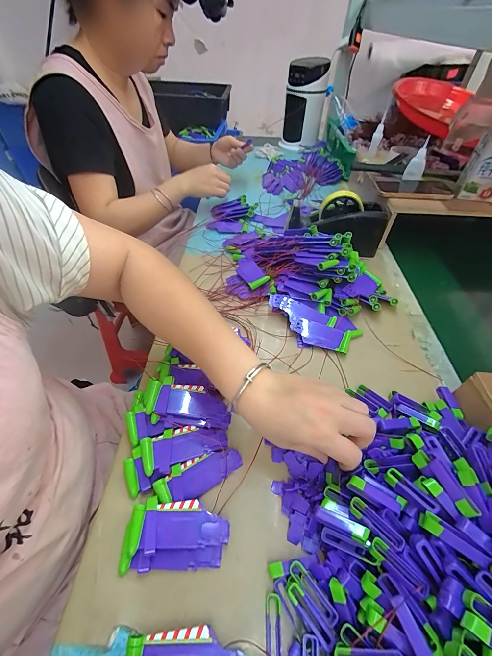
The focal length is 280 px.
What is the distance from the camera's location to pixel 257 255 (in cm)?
54.8

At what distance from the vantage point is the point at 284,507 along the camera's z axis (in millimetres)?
279

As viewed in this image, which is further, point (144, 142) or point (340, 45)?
point (340, 45)

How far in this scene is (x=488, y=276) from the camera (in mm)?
663

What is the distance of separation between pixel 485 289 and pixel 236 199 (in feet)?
2.11

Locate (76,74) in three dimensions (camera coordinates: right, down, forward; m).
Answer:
(-0.324, -0.487, 0.548)

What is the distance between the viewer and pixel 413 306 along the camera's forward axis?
0.49 m

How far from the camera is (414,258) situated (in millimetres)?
725

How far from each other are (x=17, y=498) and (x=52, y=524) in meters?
0.07

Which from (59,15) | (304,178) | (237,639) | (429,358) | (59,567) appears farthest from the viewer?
(304,178)

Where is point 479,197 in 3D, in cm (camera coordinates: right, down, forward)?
(46.8, -26.2, 56.8)

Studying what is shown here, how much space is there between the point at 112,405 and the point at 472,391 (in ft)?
1.76

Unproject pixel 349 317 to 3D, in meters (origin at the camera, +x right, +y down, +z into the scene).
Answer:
(0.169, -0.018, 0.456)

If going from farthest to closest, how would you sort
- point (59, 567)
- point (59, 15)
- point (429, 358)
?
point (59, 15), point (429, 358), point (59, 567)

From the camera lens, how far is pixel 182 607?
8.97 inches

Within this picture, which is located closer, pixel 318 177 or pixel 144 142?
pixel 144 142

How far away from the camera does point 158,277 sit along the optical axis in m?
0.31

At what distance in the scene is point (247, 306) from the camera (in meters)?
0.48

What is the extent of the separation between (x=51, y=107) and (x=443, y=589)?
0.90m

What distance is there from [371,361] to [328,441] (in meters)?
0.21

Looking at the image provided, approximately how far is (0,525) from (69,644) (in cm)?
11.6

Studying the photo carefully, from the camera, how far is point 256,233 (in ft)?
2.04

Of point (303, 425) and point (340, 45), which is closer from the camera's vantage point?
point (303, 425)
